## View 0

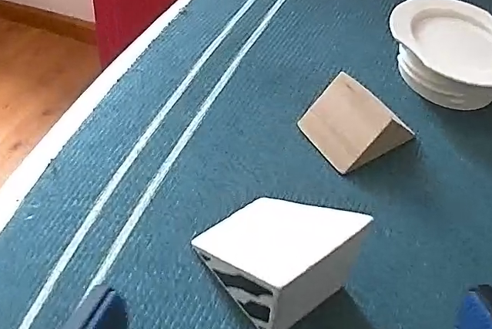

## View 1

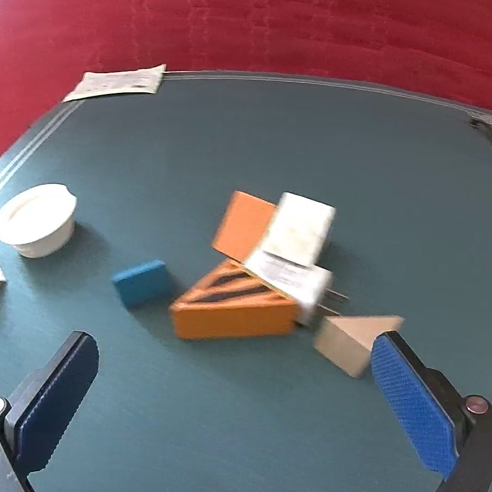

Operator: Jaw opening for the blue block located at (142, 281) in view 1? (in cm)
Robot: around 3.1 cm
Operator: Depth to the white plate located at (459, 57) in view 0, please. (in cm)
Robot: around 19.4 cm
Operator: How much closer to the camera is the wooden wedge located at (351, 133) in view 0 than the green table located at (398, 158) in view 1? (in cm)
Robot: 13.8 cm
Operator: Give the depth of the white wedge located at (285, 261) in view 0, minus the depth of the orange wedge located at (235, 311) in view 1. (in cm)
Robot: -4.4 cm
